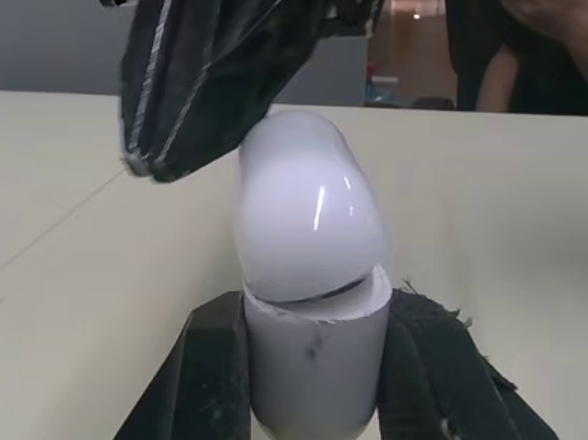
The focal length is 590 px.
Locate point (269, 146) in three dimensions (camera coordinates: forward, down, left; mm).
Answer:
(85, -10, 3)

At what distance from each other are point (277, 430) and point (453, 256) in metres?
0.27

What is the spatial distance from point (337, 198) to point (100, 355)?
0.732ft

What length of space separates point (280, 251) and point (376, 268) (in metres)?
0.01

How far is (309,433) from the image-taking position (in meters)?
0.08

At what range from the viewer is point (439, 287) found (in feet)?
1.02

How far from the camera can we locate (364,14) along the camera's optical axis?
14.2 cm

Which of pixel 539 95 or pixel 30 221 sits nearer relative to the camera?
pixel 30 221

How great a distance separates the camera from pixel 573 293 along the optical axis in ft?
1.01

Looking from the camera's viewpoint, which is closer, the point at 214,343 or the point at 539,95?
the point at 214,343

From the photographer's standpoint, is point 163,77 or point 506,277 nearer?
point 163,77

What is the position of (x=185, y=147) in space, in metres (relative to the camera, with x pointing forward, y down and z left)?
(0.085, -0.010, 0.015)

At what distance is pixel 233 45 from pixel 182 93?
1.2cm

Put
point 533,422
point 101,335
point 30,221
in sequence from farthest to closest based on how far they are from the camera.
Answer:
point 30,221 → point 101,335 → point 533,422

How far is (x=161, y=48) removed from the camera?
0.294 feet

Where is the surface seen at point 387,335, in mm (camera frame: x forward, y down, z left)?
(80, 16, -13)

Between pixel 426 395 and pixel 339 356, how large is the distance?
0.044 feet

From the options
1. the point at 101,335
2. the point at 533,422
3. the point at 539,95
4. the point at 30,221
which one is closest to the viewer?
the point at 533,422

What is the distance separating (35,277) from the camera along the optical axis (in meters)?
0.33

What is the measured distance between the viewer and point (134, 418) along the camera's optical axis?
6.5 cm

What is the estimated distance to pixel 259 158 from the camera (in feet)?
0.28

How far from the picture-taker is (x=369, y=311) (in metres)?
0.07

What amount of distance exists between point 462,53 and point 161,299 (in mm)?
772
